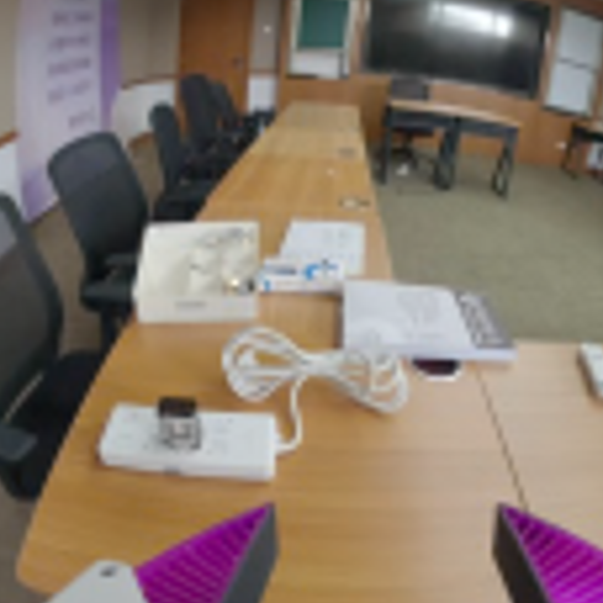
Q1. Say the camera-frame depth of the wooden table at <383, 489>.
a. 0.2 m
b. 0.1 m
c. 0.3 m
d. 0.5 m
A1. d

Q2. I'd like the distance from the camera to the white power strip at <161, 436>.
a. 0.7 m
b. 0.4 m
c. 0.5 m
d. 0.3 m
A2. c

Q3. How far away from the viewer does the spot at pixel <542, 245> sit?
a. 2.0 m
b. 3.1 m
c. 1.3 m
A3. b

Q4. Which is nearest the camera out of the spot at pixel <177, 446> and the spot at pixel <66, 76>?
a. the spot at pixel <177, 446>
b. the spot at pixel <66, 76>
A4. a

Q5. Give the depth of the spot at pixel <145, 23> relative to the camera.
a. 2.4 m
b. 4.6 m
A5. b

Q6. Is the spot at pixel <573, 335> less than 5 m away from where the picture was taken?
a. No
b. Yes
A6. b

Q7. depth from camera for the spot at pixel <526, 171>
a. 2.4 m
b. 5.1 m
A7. b

